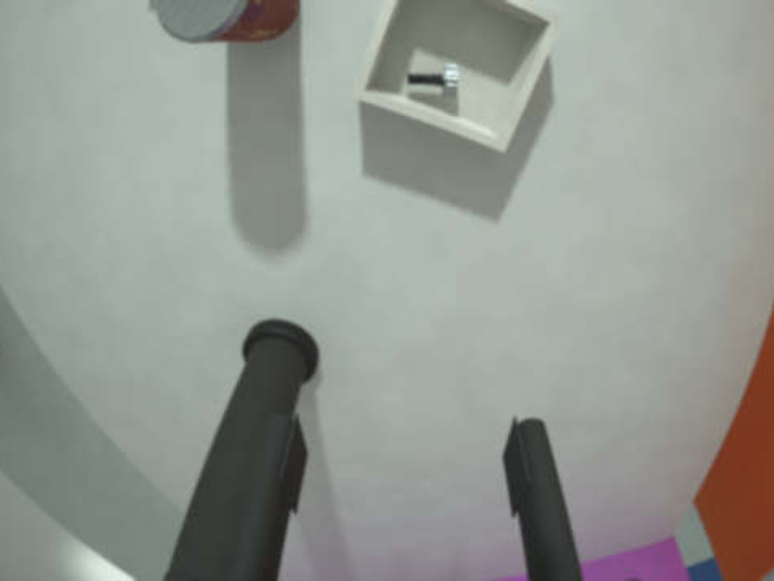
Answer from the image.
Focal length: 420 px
(1) How far in front of the tool tip does the bolt sit along the gripper's pointing direction, ignoring sideways offset?
Solution: Close to 26.5 cm.
(2) How far are you from the tray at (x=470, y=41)? Measure from the fingertips.
Solution: The tray is 30.8 cm away.
(3) Figure out the distance from the fingertips to the surface at (x=360, y=342).
Solution: I estimate 35.1 cm.
(4) How far is the surface at (x=257, y=383) beyond where the jaws currently end, along the gripper axis?
Solution: Close to 19.3 cm.
(5) Can you tell me the distance from the gripper's fingers to the surface at (x=515, y=378)?
Solution: Something like 40.1 cm.
(6) Must the jaws be moved left so they line up with the bolt? (Y/N)
Solution: N
